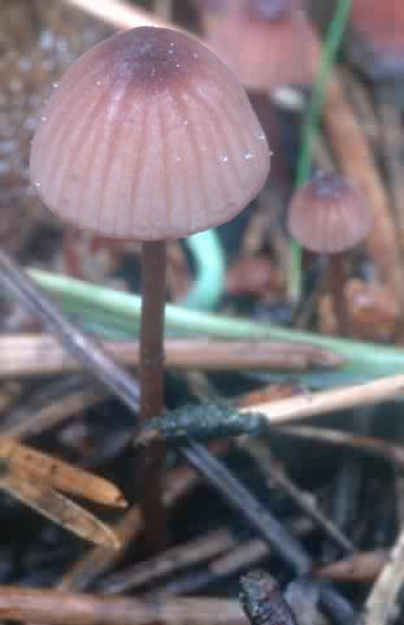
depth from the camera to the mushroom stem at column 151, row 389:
0.07 metres.
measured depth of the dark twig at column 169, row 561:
0.08 metres.
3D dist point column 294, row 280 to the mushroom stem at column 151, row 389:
0.03 metres.
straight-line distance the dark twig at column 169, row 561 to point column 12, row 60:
0.04 metres.
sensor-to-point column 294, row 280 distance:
0.10 metres.
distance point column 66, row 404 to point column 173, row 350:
0.01 metres.
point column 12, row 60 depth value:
0.10 metres.
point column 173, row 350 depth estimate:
0.08 metres.
